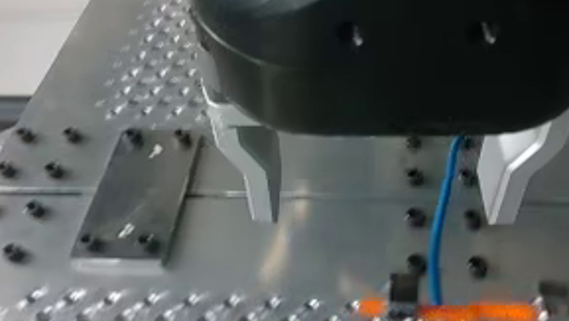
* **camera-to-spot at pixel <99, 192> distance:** 34.9 cm
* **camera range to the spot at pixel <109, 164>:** 36.4 cm
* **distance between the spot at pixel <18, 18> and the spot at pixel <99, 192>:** 161.2 cm
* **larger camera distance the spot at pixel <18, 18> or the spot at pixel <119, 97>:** the spot at pixel <18, 18>
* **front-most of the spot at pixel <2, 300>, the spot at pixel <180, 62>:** the spot at pixel <2, 300>
